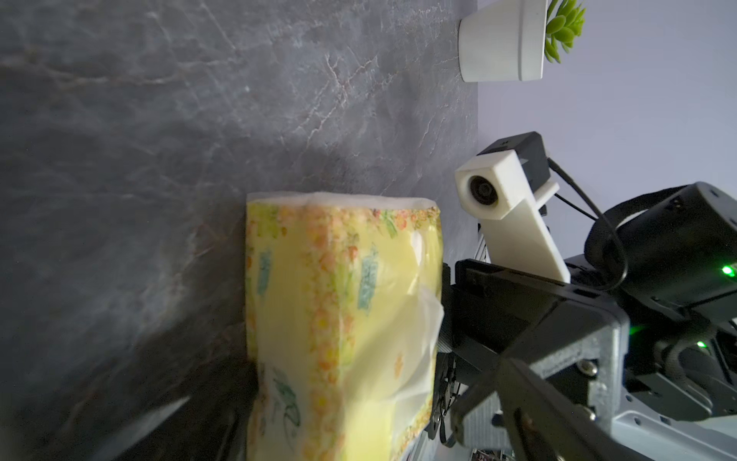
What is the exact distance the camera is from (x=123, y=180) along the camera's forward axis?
6.6 cm

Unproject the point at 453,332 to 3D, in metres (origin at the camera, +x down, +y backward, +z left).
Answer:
(0.071, -0.186, -0.059)

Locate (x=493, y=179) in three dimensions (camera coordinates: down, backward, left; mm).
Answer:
(-23, -133, -62)

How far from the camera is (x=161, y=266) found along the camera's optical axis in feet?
0.241

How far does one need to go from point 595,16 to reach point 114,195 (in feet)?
1.890

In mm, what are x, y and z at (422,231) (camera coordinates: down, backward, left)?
(2, -113, -22)

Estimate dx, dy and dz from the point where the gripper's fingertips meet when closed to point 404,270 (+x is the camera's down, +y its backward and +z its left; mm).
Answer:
(-35, -6, -13)

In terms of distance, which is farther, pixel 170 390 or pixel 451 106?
pixel 451 106

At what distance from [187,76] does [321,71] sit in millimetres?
60

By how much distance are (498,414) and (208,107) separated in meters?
0.142

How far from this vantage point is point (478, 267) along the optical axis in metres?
0.181

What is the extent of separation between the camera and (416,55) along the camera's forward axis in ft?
0.685

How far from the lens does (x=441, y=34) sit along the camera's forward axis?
0.839 ft

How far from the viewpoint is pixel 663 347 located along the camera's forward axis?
0.161 m

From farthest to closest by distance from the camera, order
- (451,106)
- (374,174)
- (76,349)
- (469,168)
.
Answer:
(451,106) > (374,174) > (469,168) > (76,349)

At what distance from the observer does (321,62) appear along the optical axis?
4.75 inches

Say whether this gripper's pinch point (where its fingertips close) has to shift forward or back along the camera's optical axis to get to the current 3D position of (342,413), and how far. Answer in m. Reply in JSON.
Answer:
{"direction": "back", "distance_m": 0.021}

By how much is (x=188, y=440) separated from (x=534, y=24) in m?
0.372

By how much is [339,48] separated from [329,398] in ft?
0.466

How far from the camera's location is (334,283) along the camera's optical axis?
7.3 centimetres

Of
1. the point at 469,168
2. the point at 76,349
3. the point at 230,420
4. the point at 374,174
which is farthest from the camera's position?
the point at 374,174

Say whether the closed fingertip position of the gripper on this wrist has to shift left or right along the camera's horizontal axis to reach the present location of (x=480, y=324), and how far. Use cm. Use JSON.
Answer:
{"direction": "right", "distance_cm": 7.1}

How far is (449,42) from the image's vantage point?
0.910ft

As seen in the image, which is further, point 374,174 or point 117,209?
point 374,174

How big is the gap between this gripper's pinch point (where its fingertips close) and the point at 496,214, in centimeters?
10.0

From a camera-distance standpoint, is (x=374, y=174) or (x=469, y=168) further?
(x=374, y=174)

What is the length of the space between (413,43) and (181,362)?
231 mm
